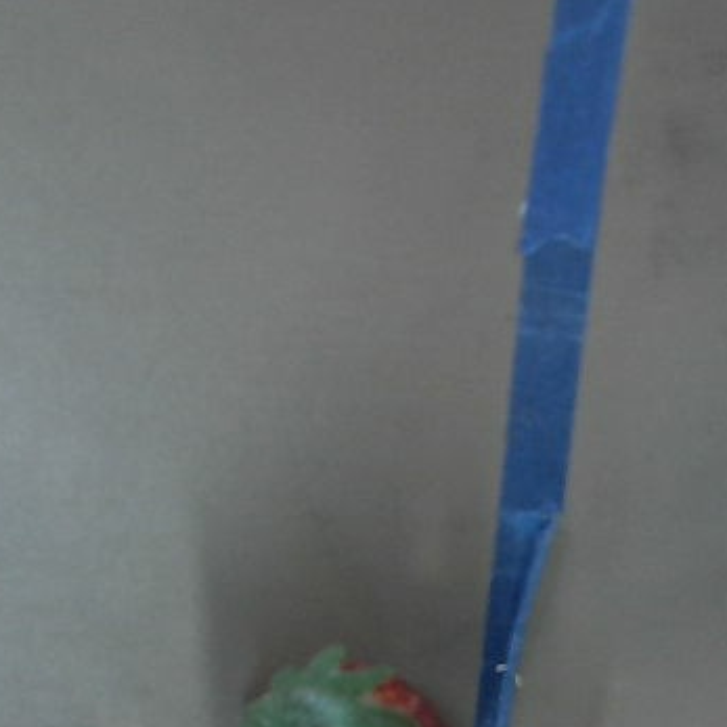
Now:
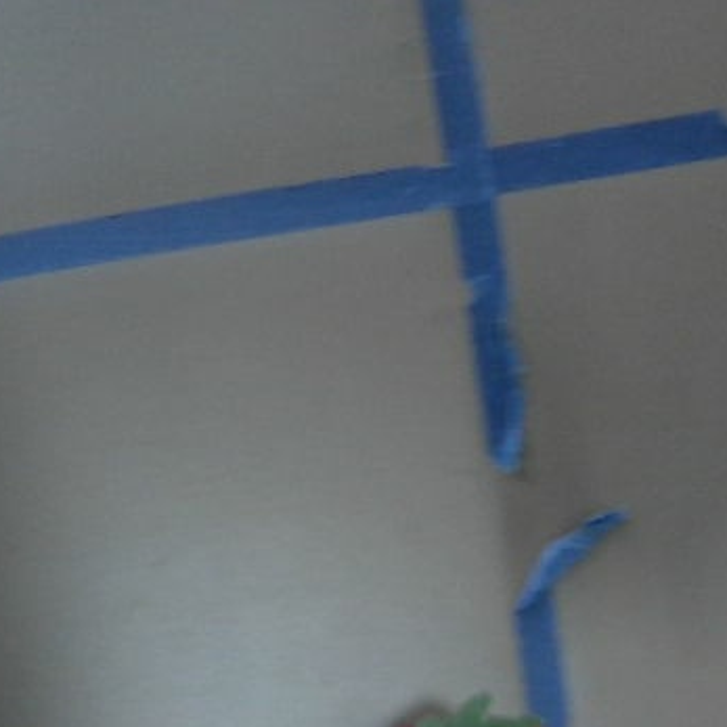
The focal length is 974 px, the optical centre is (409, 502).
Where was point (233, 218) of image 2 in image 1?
out of view
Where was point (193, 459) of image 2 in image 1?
out of view
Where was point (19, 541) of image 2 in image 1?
out of view
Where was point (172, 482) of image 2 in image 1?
out of view
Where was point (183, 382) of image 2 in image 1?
out of view
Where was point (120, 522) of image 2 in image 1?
out of view
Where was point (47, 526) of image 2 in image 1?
out of view
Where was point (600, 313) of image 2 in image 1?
out of view
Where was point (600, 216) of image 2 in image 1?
out of view
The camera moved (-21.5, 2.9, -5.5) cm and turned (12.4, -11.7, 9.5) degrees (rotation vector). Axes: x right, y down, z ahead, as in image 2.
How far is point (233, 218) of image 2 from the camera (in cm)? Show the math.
Same point in image 1: out of view, so can't triangulate
Depth ≈ 21.2 cm
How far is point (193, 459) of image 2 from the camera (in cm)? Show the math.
Same point in image 1: out of view, so can't triangulate
Depth ≈ 22.0 cm
